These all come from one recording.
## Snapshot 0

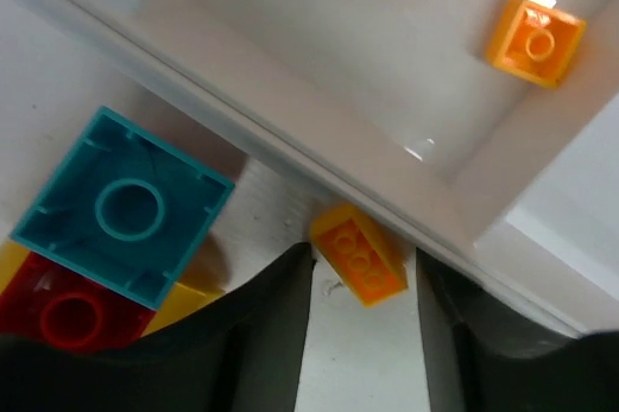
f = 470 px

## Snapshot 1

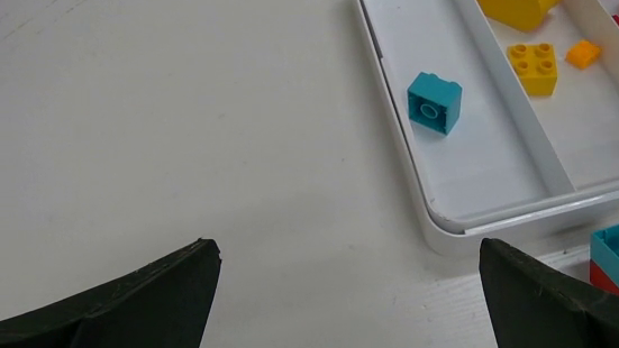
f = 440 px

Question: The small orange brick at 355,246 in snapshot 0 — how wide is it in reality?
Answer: I'd put it at 1.7 centimeters.

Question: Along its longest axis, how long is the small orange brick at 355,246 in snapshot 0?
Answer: It's 3.2 centimeters long.

